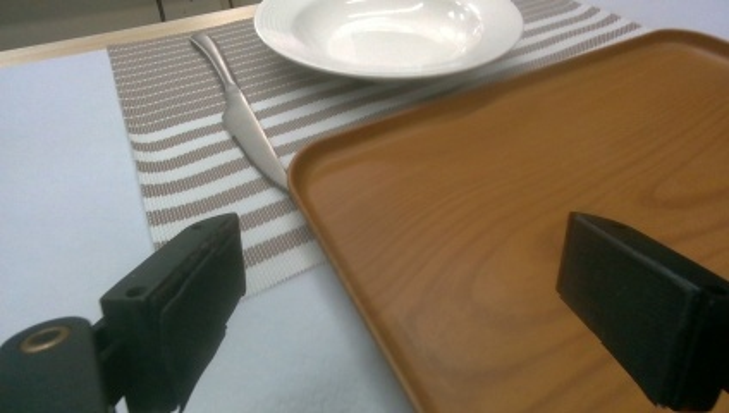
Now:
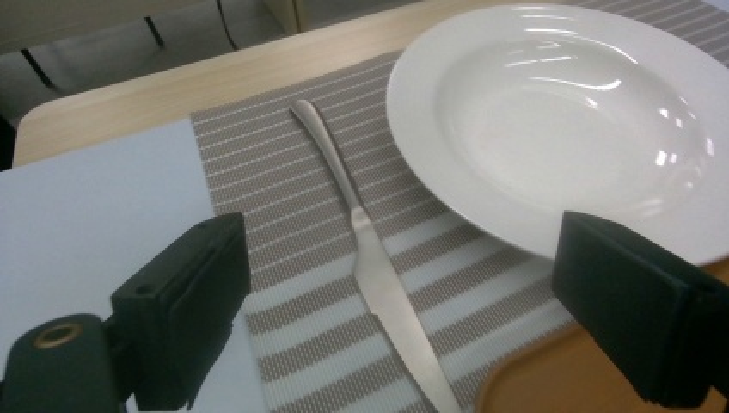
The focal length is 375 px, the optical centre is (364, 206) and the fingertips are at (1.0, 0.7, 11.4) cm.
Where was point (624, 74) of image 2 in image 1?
out of view
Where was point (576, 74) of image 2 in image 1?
[396, 6]
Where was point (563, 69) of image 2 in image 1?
[387, 4]
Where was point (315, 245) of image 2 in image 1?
[197, 109]
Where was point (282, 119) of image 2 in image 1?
[184, 47]
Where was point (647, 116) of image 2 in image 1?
[442, 21]
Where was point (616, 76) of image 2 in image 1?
[419, 1]
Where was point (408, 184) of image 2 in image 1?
[276, 76]
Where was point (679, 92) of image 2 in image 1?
out of view
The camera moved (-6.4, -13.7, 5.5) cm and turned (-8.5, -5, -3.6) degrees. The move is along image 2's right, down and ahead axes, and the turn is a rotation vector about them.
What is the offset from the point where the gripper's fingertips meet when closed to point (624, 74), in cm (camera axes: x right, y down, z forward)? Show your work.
Match in image 1: out of view, so can't triangulate
Depth by eye ≈ 24.7 cm
Right of the camera ≈ 17.4 cm
Down from the camera ≈ -8.8 cm
From the fingertips = (right, down, depth) − fingertips = (17.4, -8.8, 24.7) − (1.0, 0.7, 11.4) = (16.4, -9.5, 13.3) cm
Between the fingers? no
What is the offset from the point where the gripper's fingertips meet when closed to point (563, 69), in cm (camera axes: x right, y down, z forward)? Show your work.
Match in image 1: (387, 4)
Lens distortion: small
Corrected for the turn = (387, 4) rotated by (8.5, 5, 3.6) degrees = (440, -74)
Disparity in y = -74 − 69 = -143 px
Pixels from centre = -74 − 206 = -280 px
Depth = (focal length × move down − pixels from centre × move ahead) ÷ disparity = (375 × (-13.7) − (-280) × 5.5) ÷ (-143) = (-5137.5 − (-1540)) ÷ (-143) = -3597.5 ÷ (-143) = 25.2 cm
Right of the camera ≈ 13.5 cm
Down from the camera ≈ -9.3 cm
From the fingertips = (right, down, depth) − fingertips = (13.5, -9.3, 25.2) − (1.0, 0.7, 11.4) = (12.5, -10.0, 13.8) cm
Between the fingers? no
